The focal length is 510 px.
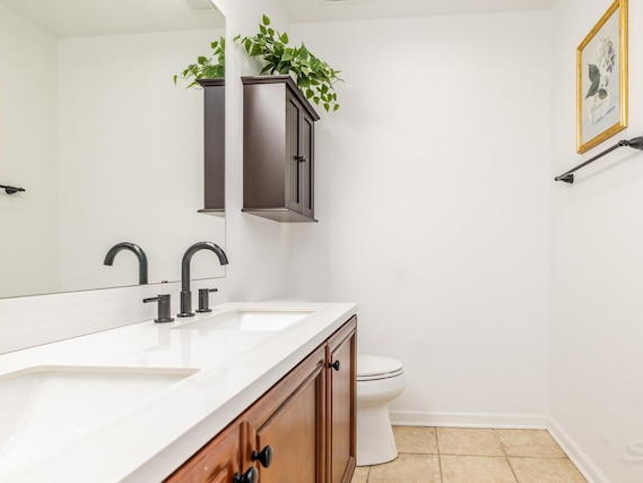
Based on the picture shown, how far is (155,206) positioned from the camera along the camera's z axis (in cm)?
157

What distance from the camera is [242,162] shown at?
7.49 ft

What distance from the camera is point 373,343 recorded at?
3.04 metres

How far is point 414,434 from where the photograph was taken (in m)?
2.83

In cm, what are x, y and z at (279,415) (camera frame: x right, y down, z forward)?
(-8, 34, 101)

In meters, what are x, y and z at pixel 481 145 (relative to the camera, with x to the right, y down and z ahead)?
(0.94, -0.56, 2.96)

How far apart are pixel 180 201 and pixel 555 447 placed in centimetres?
226

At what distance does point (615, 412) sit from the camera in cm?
194

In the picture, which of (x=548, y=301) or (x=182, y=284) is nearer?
(x=182, y=284)

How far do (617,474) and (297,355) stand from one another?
5.09 feet

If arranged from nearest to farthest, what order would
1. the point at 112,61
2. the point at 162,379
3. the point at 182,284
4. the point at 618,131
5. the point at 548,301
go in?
the point at 162,379
the point at 112,61
the point at 182,284
the point at 618,131
the point at 548,301

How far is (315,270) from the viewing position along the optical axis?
10.2 ft

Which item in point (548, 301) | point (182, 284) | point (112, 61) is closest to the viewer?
point (112, 61)

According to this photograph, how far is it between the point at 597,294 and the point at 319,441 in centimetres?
143

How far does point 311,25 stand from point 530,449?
2706mm

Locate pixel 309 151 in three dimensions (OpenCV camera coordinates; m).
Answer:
(-0.07, -0.49, 2.77)

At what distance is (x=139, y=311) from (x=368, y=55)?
2.21 metres

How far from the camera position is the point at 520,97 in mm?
2929

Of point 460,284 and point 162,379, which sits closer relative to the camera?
point 162,379

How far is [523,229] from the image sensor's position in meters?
2.92

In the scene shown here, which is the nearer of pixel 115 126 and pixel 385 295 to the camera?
pixel 115 126

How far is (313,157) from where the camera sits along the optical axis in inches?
112

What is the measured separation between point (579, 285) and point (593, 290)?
0.20m
